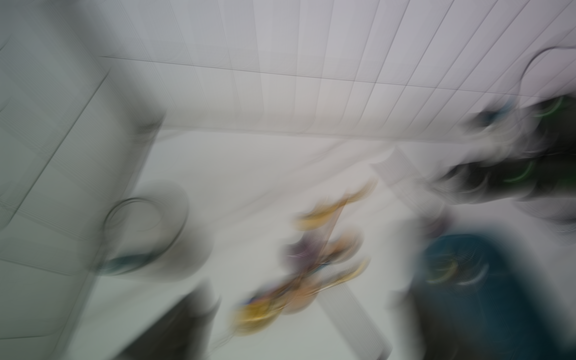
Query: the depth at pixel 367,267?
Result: about 36.2 cm
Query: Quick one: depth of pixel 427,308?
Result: about 7.6 cm
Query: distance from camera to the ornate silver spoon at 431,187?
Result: about 46.8 cm
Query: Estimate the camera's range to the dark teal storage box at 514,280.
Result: about 34.7 cm
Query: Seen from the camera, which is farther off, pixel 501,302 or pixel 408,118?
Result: pixel 408,118
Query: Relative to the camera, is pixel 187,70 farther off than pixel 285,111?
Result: nope
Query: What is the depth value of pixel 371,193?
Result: about 43.7 cm
